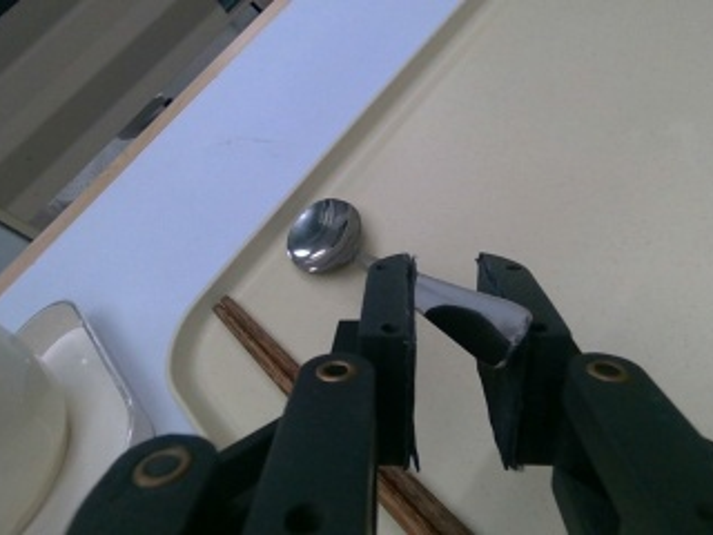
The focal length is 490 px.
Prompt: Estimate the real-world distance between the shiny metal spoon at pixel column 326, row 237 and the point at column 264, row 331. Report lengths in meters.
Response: About 0.048 m

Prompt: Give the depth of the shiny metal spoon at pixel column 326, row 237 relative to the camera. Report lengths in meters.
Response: About 0.207 m

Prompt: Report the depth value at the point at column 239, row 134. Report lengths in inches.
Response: About 13.0 in

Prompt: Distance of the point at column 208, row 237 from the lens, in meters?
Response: About 0.281 m

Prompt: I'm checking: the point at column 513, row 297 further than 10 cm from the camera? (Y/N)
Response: N

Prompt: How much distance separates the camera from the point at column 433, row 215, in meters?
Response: About 0.201 m

